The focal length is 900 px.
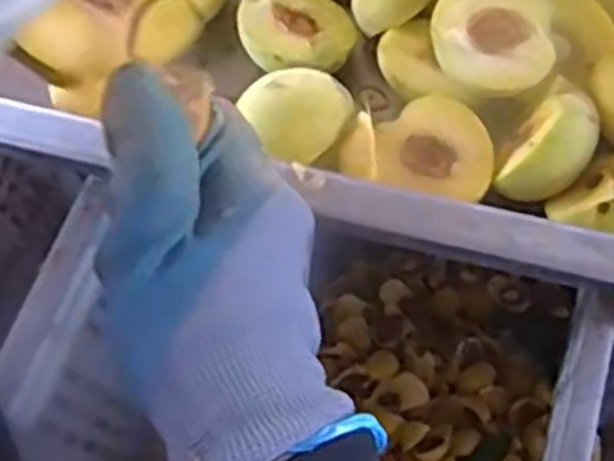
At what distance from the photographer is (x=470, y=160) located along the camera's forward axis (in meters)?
0.416

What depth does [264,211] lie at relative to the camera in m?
0.306

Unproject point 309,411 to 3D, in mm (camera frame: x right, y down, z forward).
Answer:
(1, 58, 292)

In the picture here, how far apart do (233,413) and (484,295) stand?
562 mm

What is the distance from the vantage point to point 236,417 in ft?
0.945

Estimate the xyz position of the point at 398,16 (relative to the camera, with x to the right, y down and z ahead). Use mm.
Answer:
(46, -107, 450)

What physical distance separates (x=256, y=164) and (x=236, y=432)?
89 millimetres

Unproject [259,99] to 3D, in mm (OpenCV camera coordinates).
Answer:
(-21, -61, 425)

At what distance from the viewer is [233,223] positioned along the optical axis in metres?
0.301

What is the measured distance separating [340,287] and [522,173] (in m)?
0.466

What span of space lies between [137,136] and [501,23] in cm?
19.5

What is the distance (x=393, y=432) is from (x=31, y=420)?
0.896ft

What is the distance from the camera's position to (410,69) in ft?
1.425

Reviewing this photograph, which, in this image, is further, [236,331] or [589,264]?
[589,264]

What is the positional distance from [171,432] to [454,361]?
492mm

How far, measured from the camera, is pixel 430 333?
789mm

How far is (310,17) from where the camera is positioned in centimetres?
46.3

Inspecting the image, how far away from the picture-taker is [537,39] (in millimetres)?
408

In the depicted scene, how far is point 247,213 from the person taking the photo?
302 millimetres
